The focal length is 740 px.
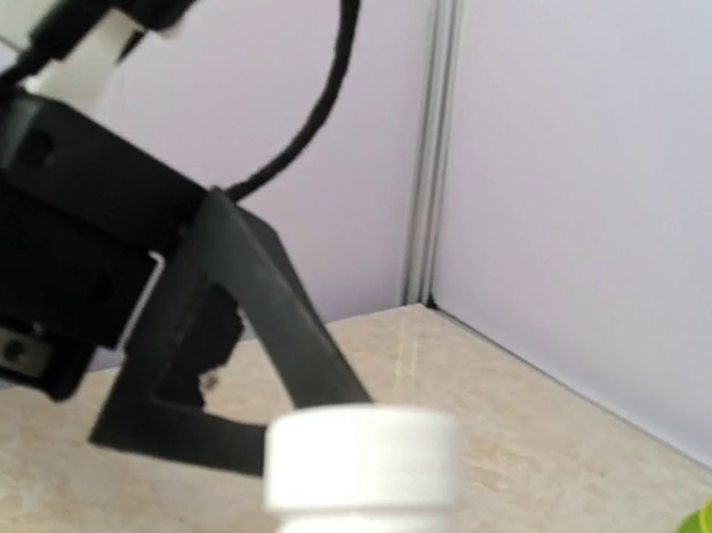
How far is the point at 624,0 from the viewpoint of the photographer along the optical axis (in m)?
0.716

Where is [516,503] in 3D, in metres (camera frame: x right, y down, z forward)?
(0.137, 0.203, 0.613)

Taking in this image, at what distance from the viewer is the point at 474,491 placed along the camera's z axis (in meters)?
0.623

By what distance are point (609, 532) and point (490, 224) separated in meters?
0.451

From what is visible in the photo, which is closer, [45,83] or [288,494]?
[288,494]

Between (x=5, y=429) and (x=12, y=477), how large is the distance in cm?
7.8

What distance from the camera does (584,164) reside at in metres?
0.794

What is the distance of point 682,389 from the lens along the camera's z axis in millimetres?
727

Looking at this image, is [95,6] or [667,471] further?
[667,471]

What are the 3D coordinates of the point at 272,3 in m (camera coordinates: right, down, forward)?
(-0.093, -0.290, 0.787)

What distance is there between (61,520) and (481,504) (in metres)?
0.341

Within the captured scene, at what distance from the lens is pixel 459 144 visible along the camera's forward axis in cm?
95.8

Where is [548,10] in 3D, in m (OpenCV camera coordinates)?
(0.219, -0.289, 0.799)

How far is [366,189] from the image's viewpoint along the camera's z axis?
3.144 ft

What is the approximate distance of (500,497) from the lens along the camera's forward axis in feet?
2.026

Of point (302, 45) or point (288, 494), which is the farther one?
point (302, 45)

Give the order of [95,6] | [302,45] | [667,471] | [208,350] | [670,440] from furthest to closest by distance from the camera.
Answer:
[302,45] > [670,440] > [667,471] > [208,350] > [95,6]

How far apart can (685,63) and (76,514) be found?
0.679 m

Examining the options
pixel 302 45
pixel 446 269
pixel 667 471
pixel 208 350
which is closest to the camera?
pixel 208 350

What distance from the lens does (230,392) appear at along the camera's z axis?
0.745 meters

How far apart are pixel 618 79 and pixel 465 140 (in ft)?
0.819

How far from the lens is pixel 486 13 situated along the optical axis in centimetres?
88.0

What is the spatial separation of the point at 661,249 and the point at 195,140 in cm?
50.7
